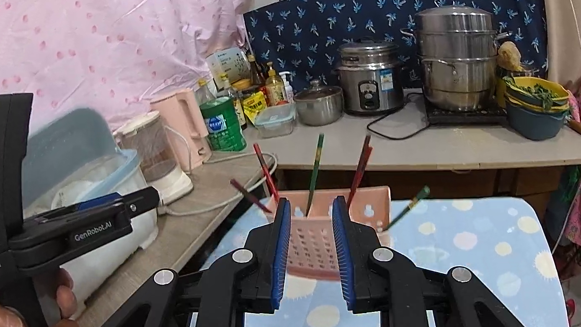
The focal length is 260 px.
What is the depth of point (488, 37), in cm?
60.3
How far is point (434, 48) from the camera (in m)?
0.70
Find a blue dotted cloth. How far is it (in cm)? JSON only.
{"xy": [496, 237], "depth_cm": 37.5}
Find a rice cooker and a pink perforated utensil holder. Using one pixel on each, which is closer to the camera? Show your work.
Rice cooker: pixel (370, 82), depth ≈ 87.8 cm
Pink perforated utensil holder: pixel (312, 255), depth ≈ 39.1 cm
Comparison: 39.1 < 87.8
Answer: pink perforated utensil holder
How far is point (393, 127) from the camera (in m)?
0.83
